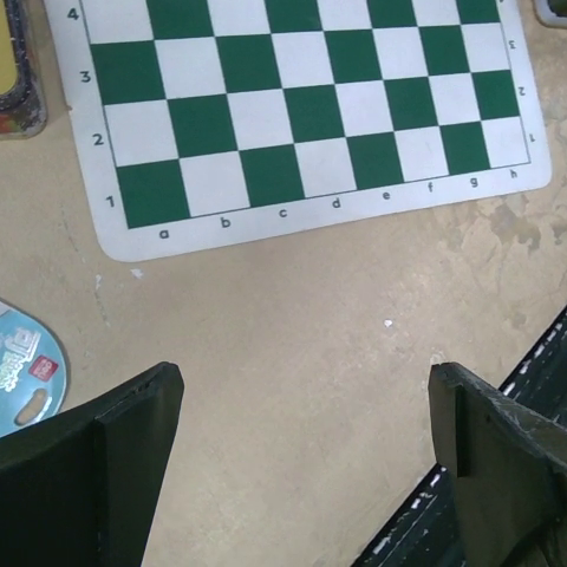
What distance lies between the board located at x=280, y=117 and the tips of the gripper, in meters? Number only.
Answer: 0.231
